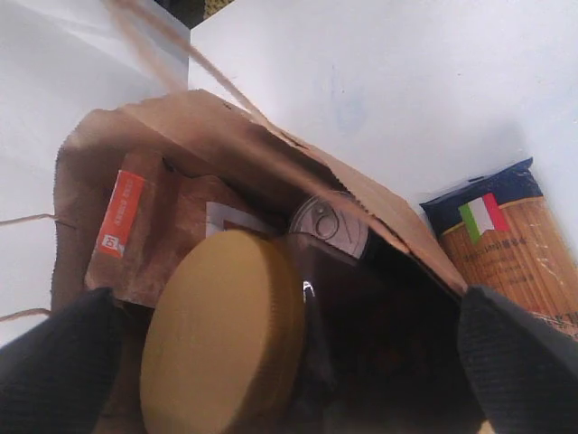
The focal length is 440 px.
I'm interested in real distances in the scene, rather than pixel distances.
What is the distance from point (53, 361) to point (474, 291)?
95mm

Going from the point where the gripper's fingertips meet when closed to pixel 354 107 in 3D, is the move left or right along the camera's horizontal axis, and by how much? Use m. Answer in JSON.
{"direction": "right", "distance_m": 0.087}

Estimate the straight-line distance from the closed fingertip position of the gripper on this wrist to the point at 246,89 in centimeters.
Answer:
68.0

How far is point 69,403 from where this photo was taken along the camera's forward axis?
91mm

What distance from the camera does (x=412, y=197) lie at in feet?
1.613

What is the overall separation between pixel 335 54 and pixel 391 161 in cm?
21.2

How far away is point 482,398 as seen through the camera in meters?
0.107

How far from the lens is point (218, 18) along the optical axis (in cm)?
90.2

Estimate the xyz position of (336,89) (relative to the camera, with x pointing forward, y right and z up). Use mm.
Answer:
(623, 68, 151)

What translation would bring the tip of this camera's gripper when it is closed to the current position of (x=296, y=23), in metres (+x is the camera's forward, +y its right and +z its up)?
(0.612, 0.013, 0.316)

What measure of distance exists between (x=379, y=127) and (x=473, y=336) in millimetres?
463

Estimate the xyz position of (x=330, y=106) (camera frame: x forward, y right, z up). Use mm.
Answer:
(618, 60, 126)

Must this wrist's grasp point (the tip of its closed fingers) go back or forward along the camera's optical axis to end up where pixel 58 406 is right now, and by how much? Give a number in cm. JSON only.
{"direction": "back", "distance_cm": 3.2}

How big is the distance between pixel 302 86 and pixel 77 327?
0.611 meters

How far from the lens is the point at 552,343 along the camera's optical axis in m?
0.086

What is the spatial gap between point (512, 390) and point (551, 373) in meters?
0.016

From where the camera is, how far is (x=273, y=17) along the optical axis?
0.778m

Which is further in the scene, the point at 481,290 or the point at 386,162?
the point at 386,162

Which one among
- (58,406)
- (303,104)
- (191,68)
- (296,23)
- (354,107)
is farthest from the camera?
(191,68)

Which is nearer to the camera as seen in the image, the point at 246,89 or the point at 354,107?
the point at 354,107

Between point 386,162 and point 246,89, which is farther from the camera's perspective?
point 246,89

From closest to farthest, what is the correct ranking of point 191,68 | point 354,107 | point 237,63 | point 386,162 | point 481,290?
1. point 481,290
2. point 386,162
3. point 354,107
4. point 237,63
5. point 191,68

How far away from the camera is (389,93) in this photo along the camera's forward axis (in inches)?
22.08

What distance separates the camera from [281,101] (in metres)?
0.690

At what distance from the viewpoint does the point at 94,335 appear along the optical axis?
10.0cm

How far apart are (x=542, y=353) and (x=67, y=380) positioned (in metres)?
0.093

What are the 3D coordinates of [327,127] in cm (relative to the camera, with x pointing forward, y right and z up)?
(61.0, 5.5, 9.6)
